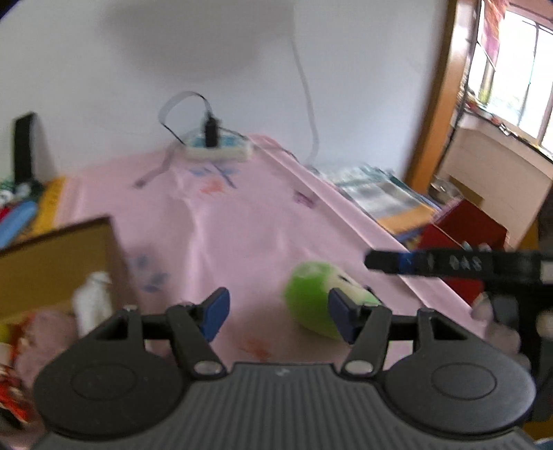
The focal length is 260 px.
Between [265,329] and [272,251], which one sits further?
[272,251]

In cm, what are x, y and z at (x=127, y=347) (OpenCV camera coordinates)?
(-4.7, 3.5, 6.0)

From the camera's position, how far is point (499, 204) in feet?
5.75

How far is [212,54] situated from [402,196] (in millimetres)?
678

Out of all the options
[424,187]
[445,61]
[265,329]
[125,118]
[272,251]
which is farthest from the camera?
[424,187]

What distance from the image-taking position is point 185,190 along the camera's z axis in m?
0.47

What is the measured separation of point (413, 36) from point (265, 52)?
73.9cm

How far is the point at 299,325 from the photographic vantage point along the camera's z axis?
11.08 inches

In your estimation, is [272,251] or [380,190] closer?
[272,251]

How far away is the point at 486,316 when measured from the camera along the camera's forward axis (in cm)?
13.7

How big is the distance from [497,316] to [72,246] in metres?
0.41

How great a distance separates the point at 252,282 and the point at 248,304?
3.4 cm

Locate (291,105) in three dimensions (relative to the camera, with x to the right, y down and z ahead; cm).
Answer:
(2.2, -38.7, 73.5)

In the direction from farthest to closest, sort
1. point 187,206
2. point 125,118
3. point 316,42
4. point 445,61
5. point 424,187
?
point 424,187, point 445,61, point 316,42, point 125,118, point 187,206

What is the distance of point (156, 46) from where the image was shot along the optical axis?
42.6 cm

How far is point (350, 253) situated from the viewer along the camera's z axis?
387 millimetres

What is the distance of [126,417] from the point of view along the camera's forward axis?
0.04 meters

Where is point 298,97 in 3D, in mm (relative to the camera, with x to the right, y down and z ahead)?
(44, -415, 730)

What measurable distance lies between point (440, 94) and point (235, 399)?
146.9 cm

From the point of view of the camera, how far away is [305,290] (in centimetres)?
25.3

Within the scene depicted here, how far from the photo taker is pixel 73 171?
0.47 metres

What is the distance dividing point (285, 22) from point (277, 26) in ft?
0.10

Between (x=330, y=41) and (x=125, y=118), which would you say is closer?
(x=125, y=118)
